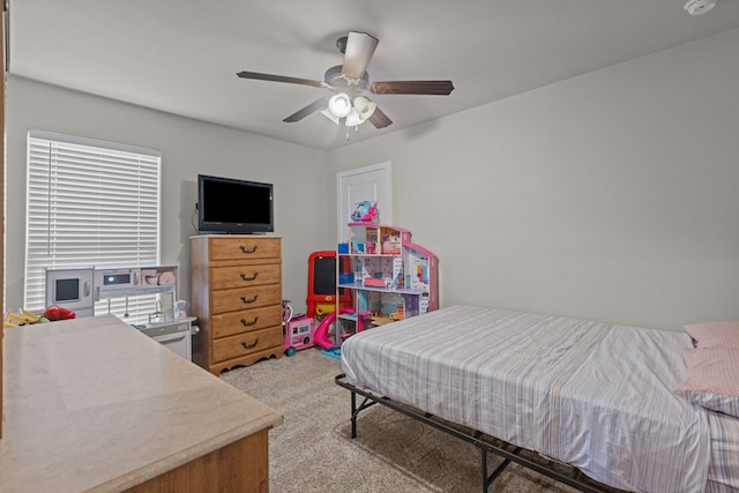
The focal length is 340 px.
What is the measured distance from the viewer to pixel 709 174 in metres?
2.26

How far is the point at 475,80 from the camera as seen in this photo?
279 cm

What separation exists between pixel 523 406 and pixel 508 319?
4.15ft

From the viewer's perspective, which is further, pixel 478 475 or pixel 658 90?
pixel 658 90

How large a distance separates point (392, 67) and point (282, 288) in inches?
107

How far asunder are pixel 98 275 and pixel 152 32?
198 centimetres

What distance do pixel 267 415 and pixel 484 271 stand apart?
2.92 meters

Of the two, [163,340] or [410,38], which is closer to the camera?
[410,38]

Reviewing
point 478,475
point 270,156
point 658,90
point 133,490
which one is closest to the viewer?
point 133,490

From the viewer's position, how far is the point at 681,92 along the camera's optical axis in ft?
7.67

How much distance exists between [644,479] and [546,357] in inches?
25.5

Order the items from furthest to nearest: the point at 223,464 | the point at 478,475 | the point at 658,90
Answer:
the point at 658,90 → the point at 478,475 → the point at 223,464

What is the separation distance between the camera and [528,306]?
3.05 metres

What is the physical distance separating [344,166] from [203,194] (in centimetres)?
187

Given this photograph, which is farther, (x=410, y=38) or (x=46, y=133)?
(x=46, y=133)

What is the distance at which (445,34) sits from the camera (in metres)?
2.16

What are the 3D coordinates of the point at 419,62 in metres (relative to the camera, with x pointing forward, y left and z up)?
(2.50, -0.37, 1.33)

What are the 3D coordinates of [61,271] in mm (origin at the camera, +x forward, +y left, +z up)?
(2695, 2411, -199)

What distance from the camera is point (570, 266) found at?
2.82 meters

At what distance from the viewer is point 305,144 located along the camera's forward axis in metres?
4.52

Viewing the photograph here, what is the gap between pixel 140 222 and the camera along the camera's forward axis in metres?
3.29

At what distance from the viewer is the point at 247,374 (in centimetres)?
332

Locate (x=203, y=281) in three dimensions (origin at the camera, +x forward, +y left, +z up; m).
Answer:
(3.32, 1.60, -0.33)
